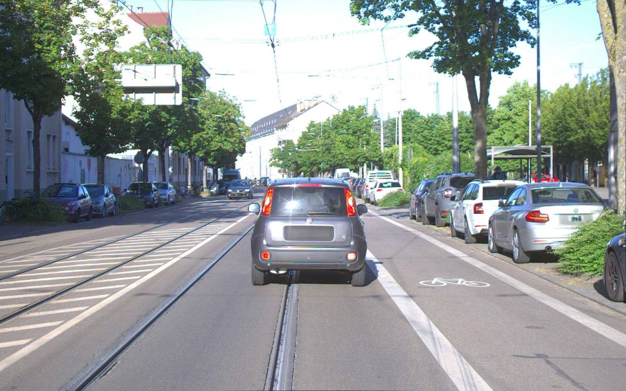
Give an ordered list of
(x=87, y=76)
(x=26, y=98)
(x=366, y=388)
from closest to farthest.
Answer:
(x=366, y=388) < (x=87, y=76) < (x=26, y=98)

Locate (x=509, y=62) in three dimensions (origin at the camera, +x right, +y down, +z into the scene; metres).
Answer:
(5.33, -3.45, 29.98)

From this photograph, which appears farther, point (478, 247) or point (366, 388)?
point (478, 247)

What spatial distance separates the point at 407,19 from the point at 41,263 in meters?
13.4

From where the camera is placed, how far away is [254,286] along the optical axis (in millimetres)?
15520

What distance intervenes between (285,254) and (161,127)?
171 feet

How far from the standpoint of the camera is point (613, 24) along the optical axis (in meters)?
17.4

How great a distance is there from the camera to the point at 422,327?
455 inches

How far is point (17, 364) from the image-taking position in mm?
9076

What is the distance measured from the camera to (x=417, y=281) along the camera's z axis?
1654cm

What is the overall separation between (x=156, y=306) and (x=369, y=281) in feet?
10.6

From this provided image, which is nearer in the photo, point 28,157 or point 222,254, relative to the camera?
point 222,254

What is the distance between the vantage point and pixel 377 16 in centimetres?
2975

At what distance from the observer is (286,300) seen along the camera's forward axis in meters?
13.6

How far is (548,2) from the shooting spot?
40.5 metres

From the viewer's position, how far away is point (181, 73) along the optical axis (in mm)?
56618

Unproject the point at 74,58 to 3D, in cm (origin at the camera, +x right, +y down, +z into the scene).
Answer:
(-848, -475, 4010)

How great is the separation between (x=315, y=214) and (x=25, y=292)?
405 centimetres

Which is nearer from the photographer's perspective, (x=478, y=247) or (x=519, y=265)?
(x=519, y=265)

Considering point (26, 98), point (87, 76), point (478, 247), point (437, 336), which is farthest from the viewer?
point (26, 98)

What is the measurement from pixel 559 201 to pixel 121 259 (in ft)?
26.7

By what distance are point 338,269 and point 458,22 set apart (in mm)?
15987

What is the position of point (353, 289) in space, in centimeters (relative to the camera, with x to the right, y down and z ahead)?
(58, 133, 1525)
